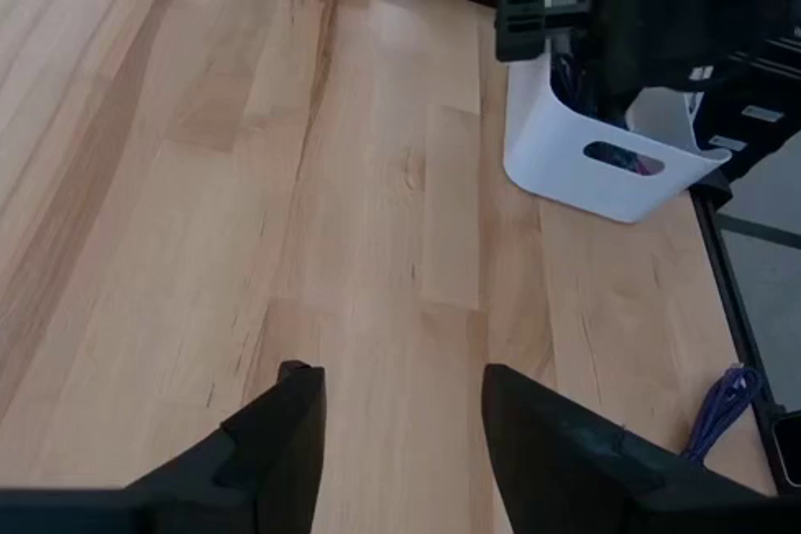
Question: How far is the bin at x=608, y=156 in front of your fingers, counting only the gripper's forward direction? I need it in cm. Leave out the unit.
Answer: 30.5

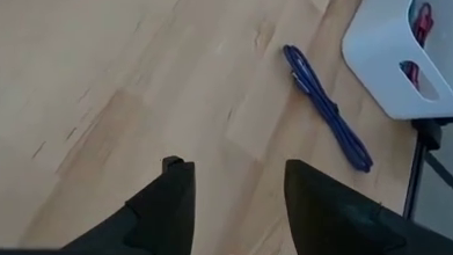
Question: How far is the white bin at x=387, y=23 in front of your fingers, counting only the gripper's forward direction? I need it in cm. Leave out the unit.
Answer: 28.8

